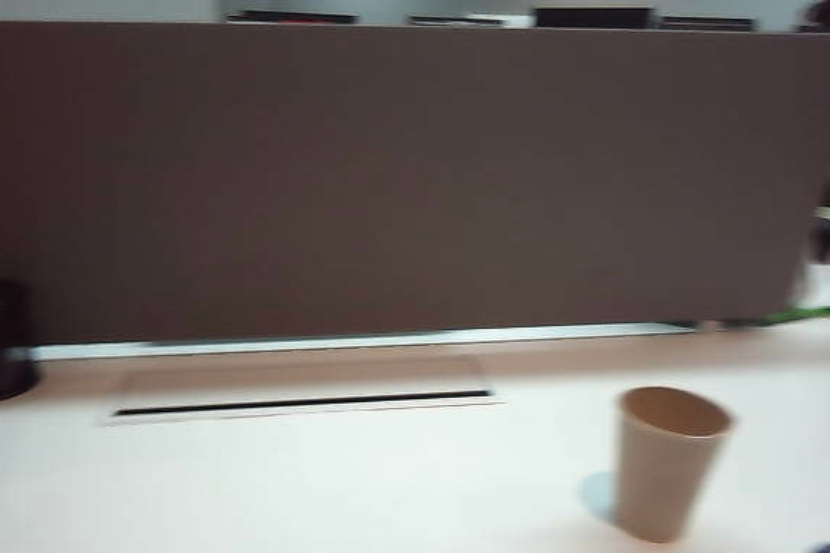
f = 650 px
<question>Please tell me how long the tan paper cup at (x=675, y=445) is.
A) 6.6 cm
B) 2.4 cm
C) 10.8 cm
D) 4.0 cm</question>
<answer>C)</answer>
<question>How far off is the tan paper cup at (x=675, y=445) from whoever took this picture?
A) 70.9 cm
B) 42.0 cm</question>
<answer>B)</answer>
